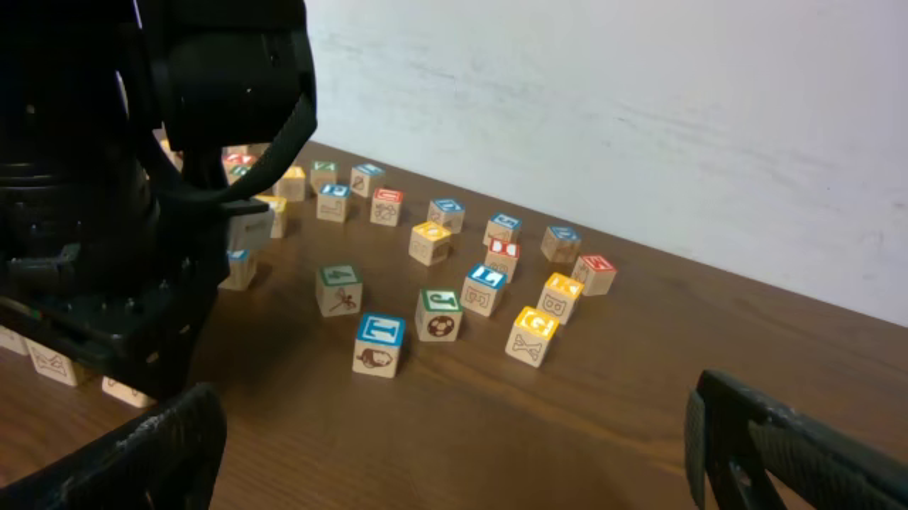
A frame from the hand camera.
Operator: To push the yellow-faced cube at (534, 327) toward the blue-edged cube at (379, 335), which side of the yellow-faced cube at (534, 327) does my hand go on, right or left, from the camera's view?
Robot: right
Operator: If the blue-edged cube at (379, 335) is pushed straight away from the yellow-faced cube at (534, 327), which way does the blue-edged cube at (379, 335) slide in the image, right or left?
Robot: left
